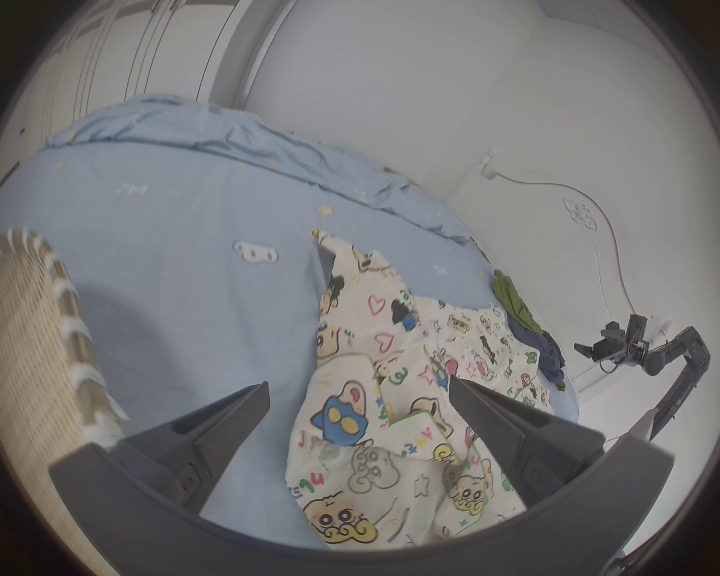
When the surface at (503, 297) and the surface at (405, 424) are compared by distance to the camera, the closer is the surface at (405, 424).
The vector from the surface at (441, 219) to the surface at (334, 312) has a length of 67.8 centimetres.
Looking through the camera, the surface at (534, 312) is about 78.1 centimetres away.
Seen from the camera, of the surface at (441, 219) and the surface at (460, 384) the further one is the surface at (441, 219).
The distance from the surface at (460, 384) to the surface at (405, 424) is 9.8 centimetres.
